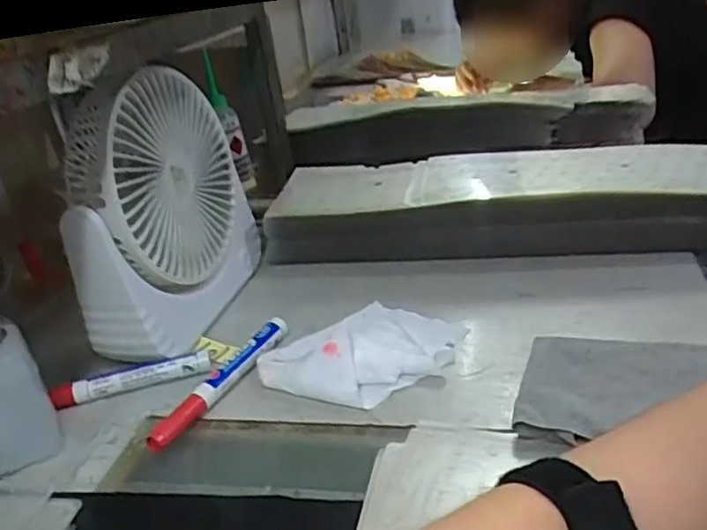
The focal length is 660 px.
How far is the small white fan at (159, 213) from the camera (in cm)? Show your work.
Edges: (159, 65), (159, 360)
True size parallel to the image plane ≈ 23.5 cm
Apparent size = 360 − 65 = 295 px
Depth = focal length × true size / apparent size = 660 × 23.5 / 295 = 52.6 cm
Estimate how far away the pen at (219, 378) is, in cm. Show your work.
Edges: (148, 448), (285, 322)
True size parallel to the image plane ≈ 12.9 cm
Apparent size = √((285 − 148)² + (448 − 322)²) = 186 px
Depth = focal length × true size / apparent size = 660 × 12.9 / 186 = 45.8 cm
